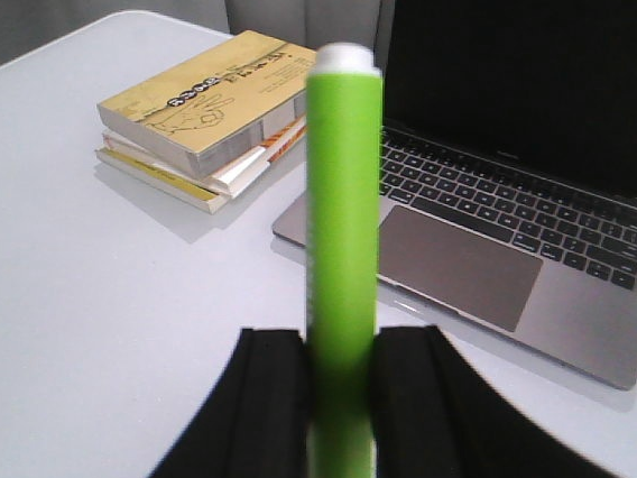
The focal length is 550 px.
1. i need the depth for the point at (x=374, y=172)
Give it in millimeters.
100 mm.
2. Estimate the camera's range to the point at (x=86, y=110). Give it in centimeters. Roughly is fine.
65 cm.
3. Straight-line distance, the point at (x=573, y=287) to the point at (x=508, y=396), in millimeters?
114 mm.
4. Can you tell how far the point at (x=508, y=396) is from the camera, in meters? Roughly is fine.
0.38 m.
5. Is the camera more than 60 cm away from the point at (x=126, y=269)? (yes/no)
No.
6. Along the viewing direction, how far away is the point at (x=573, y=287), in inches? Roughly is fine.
17 in.
